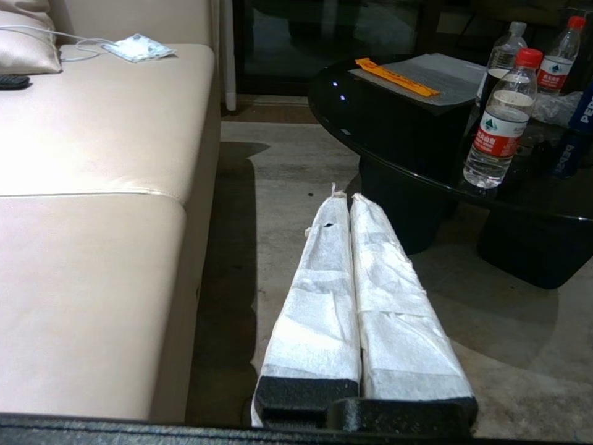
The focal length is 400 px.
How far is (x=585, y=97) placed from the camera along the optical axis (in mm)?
852

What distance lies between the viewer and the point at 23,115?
0.752m

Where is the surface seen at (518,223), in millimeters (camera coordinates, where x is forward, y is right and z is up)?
(1049, 596, -3)

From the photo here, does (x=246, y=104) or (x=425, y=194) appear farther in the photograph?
(x=246, y=104)

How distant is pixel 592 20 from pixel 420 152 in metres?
0.584

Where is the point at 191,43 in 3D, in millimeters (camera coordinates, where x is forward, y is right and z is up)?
(1176, -304, 519)

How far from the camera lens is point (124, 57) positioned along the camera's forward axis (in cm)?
99.9

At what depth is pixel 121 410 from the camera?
1.087 ft

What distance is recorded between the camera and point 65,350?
369 mm

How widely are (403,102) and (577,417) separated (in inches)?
30.86

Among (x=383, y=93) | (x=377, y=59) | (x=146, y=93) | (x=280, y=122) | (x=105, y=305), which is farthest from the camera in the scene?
(x=280, y=122)

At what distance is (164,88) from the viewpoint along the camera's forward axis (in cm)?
88.9

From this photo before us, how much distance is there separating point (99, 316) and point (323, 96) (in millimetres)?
718

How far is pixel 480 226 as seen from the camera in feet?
4.265

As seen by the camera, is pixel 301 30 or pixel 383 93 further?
pixel 301 30

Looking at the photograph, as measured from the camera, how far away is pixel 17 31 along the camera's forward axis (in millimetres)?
909

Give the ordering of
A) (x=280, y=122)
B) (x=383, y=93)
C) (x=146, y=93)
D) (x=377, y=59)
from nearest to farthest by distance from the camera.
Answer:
(x=146, y=93), (x=383, y=93), (x=377, y=59), (x=280, y=122)

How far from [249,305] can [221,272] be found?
137 millimetres

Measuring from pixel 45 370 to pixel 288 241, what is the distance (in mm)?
858

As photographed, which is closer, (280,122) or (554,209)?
(554,209)

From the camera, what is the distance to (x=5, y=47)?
0.877m

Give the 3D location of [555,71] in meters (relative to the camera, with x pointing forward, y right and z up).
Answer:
(0.918, 0.610, 0.355)

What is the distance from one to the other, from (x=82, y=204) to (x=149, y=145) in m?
0.188
